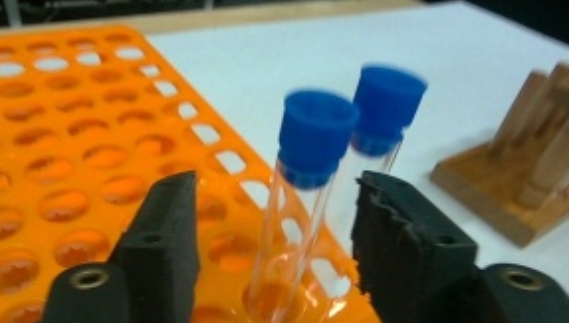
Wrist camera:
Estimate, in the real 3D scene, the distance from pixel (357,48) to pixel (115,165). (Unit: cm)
33.0cm or so.
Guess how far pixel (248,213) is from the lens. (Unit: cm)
About 16.4cm.
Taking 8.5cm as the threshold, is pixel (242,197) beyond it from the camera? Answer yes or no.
yes
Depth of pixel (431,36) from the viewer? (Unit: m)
Close to 0.517m.
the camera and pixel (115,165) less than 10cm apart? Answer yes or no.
no
